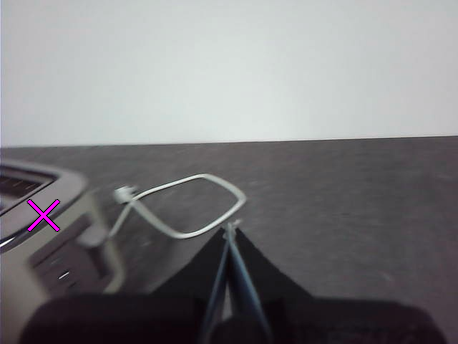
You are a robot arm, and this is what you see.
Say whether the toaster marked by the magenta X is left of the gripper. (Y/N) Y
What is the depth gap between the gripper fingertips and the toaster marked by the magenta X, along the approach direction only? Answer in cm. 17.6 cm
